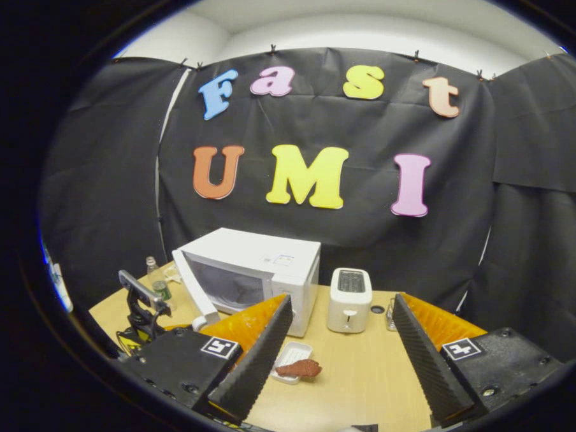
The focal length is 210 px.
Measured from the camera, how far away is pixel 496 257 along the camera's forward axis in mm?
518

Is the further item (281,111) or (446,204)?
(281,111)

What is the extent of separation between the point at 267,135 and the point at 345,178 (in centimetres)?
44.5

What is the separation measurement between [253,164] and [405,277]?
0.968 meters

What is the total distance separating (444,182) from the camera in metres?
0.683

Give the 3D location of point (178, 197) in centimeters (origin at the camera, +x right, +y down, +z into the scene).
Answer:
(-66.6, -12.1, 109.8)

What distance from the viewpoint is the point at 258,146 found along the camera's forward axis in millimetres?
946

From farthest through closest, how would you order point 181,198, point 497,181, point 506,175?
point 181,198, point 497,181, point 506,175

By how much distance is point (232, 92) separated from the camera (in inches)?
36.69

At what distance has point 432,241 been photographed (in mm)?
743

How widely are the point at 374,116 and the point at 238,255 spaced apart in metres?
0.838

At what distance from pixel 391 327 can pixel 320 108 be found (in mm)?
1066

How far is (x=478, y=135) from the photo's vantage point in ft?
1.812

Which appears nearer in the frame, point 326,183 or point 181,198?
point 326,183

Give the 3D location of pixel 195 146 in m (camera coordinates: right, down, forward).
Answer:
(-0.551, -0.438, 1.027)

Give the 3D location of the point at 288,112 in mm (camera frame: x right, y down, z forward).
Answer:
(-28, -564, 878)

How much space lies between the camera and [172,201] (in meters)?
1.110

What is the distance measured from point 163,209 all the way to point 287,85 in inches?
43.12

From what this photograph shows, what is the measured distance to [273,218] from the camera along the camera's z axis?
0.981 metres

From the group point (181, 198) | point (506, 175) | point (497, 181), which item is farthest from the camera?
point (181, 198)

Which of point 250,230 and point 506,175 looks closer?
point 506,175

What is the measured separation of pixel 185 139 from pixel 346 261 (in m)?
1.183

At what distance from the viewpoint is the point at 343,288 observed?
57.0cm
